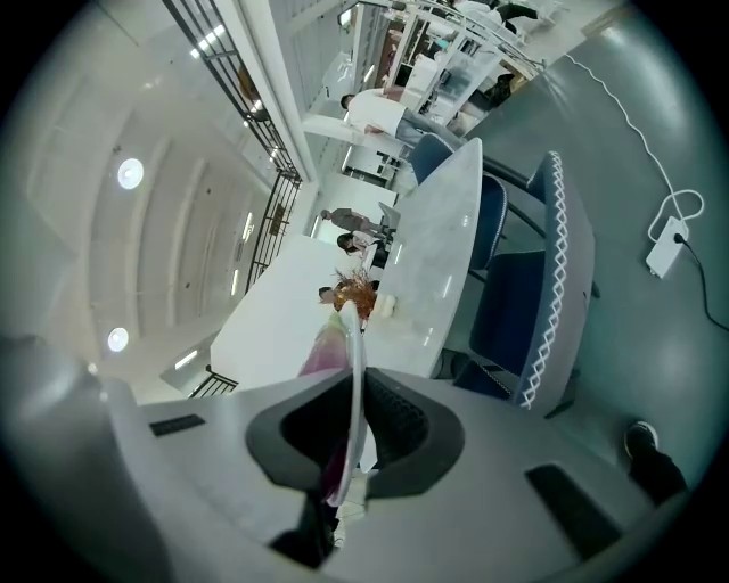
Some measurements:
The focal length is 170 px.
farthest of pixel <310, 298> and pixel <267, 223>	pixel <267, 223>
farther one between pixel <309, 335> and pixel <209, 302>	pixel <209, 302>
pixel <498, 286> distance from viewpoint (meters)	0.56
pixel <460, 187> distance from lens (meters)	0.41
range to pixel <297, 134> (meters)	2.44
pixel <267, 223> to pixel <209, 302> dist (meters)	4.51
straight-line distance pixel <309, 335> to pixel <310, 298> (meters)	0.85
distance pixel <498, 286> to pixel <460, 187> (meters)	0.40
